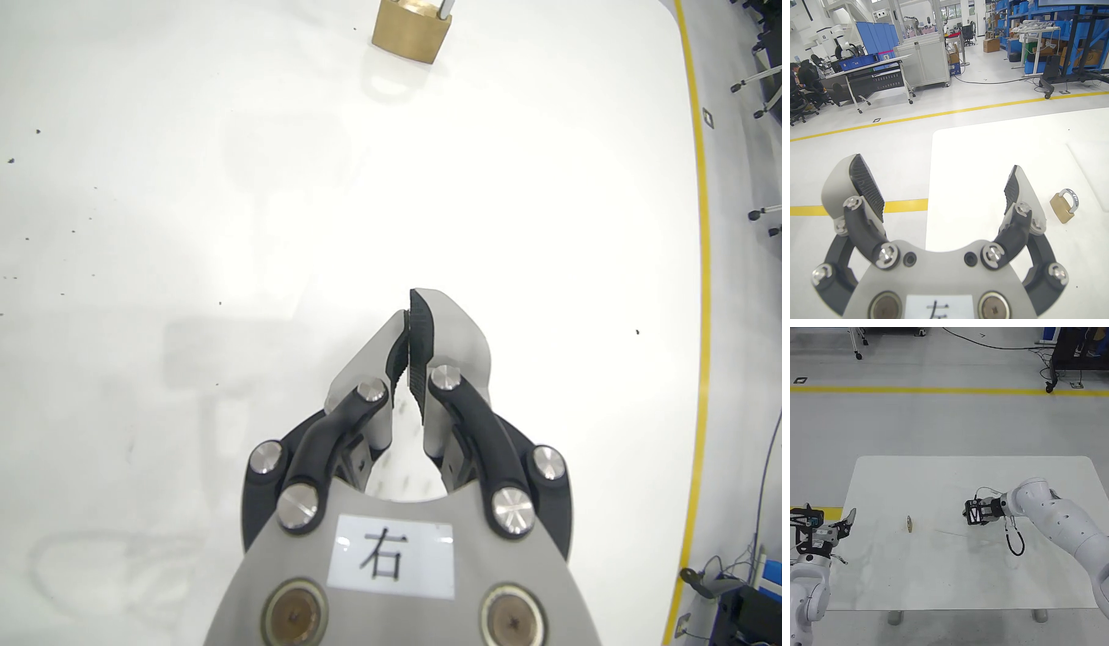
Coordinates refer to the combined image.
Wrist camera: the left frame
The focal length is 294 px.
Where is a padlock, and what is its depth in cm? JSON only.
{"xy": [409, 33], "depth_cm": 17.8}
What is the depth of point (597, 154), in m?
0.237
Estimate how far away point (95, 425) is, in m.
0.128
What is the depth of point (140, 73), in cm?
14.7
